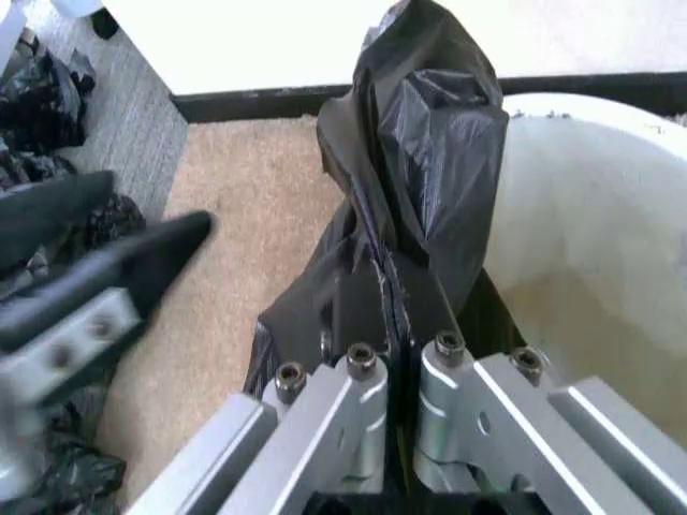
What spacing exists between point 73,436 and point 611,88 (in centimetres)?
78.3

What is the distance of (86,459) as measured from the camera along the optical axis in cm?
46.2

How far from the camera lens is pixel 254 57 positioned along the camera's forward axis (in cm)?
54.7

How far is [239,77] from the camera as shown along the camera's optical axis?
59.1 centimetres

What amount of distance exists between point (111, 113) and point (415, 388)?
0.947m

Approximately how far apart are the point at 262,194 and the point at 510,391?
56.5 centimetres

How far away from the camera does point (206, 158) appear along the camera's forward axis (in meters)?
0.668

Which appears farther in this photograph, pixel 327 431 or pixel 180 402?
pixel 180 402

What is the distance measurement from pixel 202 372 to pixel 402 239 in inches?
18.96

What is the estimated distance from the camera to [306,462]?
0.062 meters

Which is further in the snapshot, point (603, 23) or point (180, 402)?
point (180, 402)

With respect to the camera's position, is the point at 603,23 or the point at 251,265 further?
the point at 251,265

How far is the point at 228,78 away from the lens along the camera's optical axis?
0.602 metres

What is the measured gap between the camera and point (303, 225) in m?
0.556

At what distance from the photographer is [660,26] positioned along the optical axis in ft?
1.203

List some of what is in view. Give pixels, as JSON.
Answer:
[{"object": "trash bin", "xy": [601, 268]}]

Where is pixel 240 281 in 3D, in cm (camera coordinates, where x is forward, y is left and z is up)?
(55.9, 16.0, -2.8)

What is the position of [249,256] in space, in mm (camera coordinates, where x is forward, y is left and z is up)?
(568, 148, 2)
